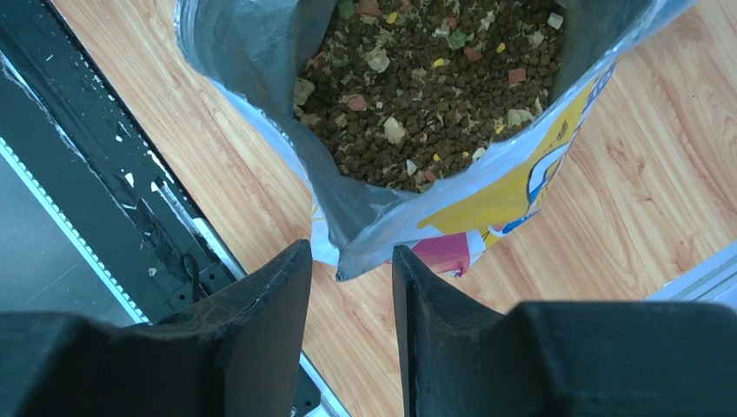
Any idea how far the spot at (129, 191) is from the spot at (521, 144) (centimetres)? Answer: 41.5 centimetres
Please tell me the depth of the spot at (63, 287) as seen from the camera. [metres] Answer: 0.405 metres
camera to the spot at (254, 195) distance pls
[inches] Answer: 16.1 inches
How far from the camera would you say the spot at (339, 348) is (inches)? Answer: 16.9 inches
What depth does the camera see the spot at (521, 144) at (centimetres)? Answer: 12.0 centimetres
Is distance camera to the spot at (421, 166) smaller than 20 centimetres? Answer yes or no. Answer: no
